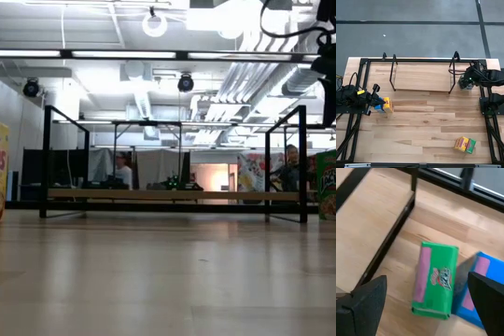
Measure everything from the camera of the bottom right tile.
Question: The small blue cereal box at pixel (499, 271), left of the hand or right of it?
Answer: My answer: right.

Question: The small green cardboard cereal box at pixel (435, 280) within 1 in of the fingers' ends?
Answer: no

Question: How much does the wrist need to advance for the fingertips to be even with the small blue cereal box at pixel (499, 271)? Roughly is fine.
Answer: Around 0.04 m forward.

